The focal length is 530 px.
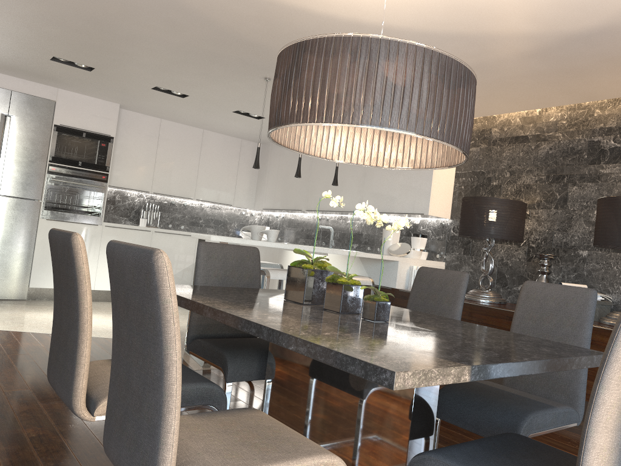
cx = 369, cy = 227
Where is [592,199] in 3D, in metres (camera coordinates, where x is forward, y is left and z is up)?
(4.62, -1.93, 0.24)

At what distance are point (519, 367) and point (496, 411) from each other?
660 millimetres

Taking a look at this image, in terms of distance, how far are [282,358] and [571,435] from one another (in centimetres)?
215

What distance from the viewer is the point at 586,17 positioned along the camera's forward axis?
308 cm

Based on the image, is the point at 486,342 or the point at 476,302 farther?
the point at 476,302

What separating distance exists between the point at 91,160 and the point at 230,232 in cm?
240

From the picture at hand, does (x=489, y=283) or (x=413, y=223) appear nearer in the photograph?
(x=489, y=283)

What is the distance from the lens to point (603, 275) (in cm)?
447

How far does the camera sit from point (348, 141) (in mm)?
2044

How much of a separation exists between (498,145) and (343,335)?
427 cm

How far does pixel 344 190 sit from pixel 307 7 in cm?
341

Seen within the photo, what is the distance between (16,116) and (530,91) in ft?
18.2

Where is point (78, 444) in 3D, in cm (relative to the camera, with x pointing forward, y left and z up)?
(240, 131, -97)

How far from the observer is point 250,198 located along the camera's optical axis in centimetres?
826

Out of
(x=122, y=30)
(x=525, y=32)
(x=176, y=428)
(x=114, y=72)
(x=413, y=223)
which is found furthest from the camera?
(x=413, y=223)

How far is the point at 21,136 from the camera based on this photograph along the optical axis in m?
6.05

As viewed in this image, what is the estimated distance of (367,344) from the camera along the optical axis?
1.44m

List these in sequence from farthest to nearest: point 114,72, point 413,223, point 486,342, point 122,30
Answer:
point 413,223, point 114,72, point 122,30, point 486,342

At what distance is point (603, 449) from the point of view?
116 centimetres

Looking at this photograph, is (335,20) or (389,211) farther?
(389,211)

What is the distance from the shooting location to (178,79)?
210 inches

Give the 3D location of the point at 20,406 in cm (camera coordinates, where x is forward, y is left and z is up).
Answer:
(278, 181, -93)

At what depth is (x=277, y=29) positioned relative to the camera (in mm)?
3778
